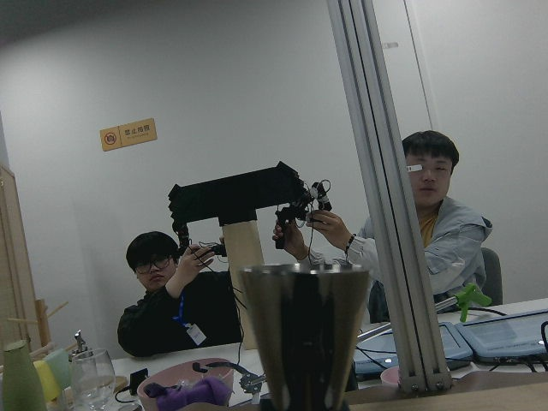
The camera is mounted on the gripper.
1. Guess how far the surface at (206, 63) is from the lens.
263.0 cm.
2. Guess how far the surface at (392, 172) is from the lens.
55.9 cm.
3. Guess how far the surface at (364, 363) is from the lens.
87.5 cm.
